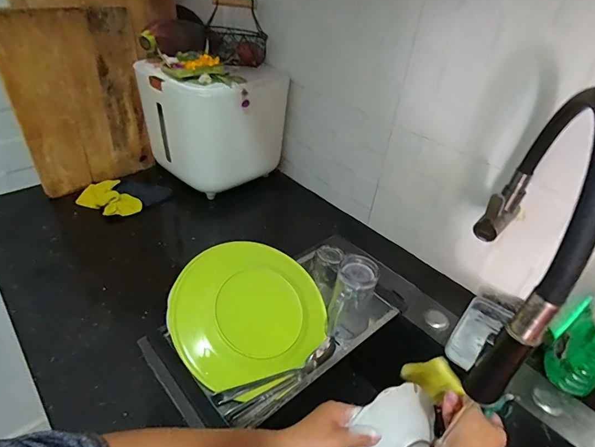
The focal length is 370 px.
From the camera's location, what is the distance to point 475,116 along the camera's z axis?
0.581 metres

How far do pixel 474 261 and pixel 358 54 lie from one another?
44.3 centimetres

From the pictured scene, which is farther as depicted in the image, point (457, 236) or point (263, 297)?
point (457, 236)

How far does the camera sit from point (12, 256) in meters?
0.647

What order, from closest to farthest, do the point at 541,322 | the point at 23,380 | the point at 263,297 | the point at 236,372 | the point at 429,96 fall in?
1. the point at 541,322
2. the point at 236,372
3. the point at 263,297
4. the point at 429,96
5. the point at 23,380

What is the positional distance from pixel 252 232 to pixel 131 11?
0.528 metres

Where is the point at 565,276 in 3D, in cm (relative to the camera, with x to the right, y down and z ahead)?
(19.4, 3.8, 26.4)

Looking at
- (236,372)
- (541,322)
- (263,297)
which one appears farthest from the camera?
(263,297)

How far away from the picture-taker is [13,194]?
31.72 inches

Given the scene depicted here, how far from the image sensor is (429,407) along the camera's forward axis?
18.90 inches

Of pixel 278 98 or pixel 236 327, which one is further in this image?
pixel 278 98

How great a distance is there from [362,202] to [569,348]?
432 mm

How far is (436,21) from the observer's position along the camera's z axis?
0.577m

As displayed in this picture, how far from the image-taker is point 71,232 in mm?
725

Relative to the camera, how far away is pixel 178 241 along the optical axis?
795mm

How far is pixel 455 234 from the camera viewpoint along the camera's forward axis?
656 millimetres

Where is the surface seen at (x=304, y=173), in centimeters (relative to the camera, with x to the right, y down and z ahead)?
(1.6, -11.5, 85.3)

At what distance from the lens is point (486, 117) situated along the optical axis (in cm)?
56.8

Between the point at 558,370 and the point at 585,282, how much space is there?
0.132m

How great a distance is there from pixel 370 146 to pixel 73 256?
1.995 ft

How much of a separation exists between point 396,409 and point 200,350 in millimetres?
271

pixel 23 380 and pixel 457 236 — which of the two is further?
pixel 23 380

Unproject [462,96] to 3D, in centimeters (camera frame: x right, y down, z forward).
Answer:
(26.2, -20.1, 58.8)
